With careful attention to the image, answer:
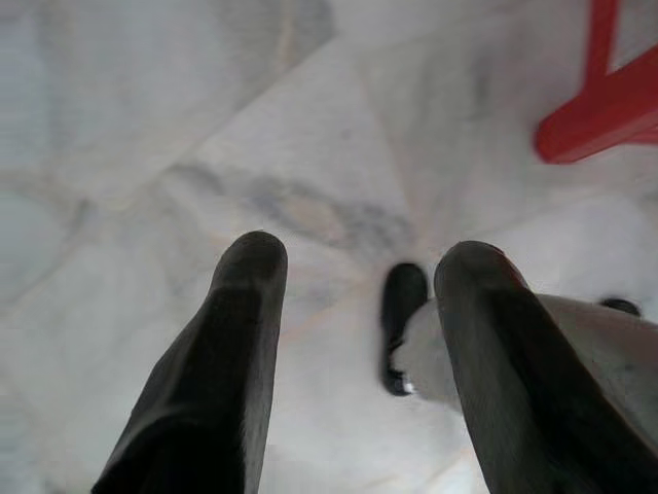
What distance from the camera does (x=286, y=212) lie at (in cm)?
64.5

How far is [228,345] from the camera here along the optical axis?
61mm

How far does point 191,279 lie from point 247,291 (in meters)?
0.620

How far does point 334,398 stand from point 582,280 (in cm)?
41.8

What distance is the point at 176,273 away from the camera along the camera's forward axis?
0.658 metres

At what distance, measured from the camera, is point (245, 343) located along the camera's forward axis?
0.062 m

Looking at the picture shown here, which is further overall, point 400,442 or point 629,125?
point 400,442

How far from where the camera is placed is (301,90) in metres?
0.643

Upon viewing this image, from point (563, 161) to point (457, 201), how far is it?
0.169 meters

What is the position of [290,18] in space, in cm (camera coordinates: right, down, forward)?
(-6.1, -36.1, 64.5)

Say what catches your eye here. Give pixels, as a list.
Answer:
- red stool [608,97]

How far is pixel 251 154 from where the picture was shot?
0.649 m

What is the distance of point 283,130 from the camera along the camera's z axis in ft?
2.117

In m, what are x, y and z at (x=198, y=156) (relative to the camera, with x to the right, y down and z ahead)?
(-0.207, -0.145, 0.657)

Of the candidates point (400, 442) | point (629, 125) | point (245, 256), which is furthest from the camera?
point (400, 442)

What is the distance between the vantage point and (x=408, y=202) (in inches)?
24.96

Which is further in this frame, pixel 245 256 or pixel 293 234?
pixel 293 234

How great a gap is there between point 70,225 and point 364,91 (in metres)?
0.524
